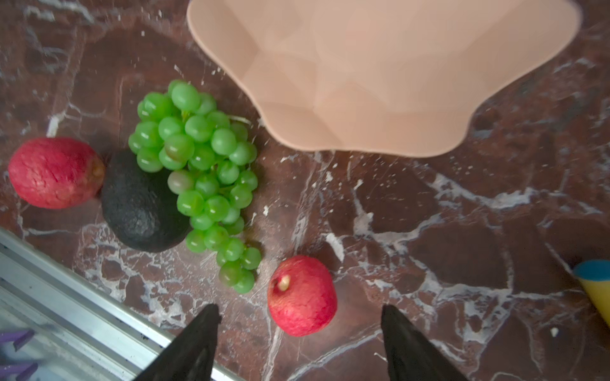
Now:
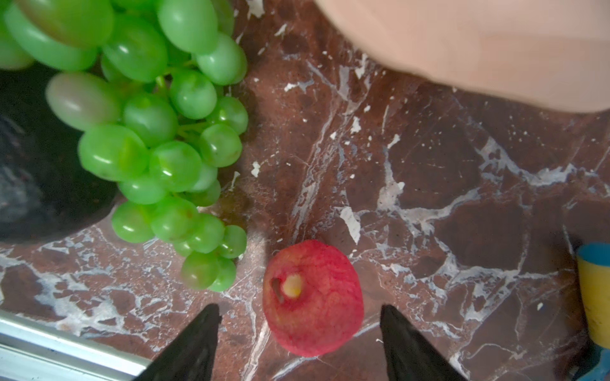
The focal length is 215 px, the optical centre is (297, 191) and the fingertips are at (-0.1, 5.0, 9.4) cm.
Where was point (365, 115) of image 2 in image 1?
[334, 170]
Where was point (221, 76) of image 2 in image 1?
[240, 161]
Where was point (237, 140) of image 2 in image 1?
[249, 192]
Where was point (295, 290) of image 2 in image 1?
[284, 283]
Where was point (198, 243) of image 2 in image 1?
[229, 255]
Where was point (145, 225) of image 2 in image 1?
[201, 241]
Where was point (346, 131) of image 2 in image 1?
[323, 181]
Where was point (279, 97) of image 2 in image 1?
[277, 166]
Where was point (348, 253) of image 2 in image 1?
[336, 269]
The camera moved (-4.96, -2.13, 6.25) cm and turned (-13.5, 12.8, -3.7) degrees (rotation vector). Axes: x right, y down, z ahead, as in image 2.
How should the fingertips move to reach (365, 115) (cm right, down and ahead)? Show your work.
In image 1: (334, 170)
Lens distortion: small
Corrected for the turn = (334, 170) rotated by (13.5, -12.8, 3.7) degrees = (289, 118)
Parallax in x = 289 − 365 = -76 px
Pixels from centre = 289 − 297 = -8 px
Depth = (focal length × move right − pixels from centre × move ahead) / parallax = (215 × (-4.96) − (-8) × 6.25) / (-76) = (-1066.4 − (-50)) / (-76) = -1016.4 / (-76) = 13.4 cm
Right of the camera ≈ 4.3 cm
Down from the camera ≈ -4.4 cm
Offset = (right, down, depth) − fingertips = (4.3, -4.4, 13.4) − (-0.1, 5.0, 9.4) = (4.4, -9.4, 4.0) cm
Between the fingers? no
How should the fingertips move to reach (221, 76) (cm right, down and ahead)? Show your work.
In image 1: (240, 161)
Lens distortion: small
Corrected for the turn = (240, 161) rotated by (13.5, -12.8, 3.7) degrees = (182, 95)
Parallax in x = 182 − 221 = -39 px
Pixels from centre = 182 − 297 = -115 px
Depth = (focal length × move right − pixels from centre × move ahead) / parallax = (215 × (-4.96) − (-115) × 6.25) / (-39) = (-1066.4 − (-718.75)) / (-39) = -347.65 / (-39) = 8.9 cm
Right of the camera ≈ -3.1 cm
Down from the camera ≈ -4.5 cm
Offset = (right, down, depth) − fingertips = (-3.1, -4.5, 8.9) − (-0.1, 5.0, 9.4) = (-3.0, -9.5, -0.5) cm
Between the fingers? no
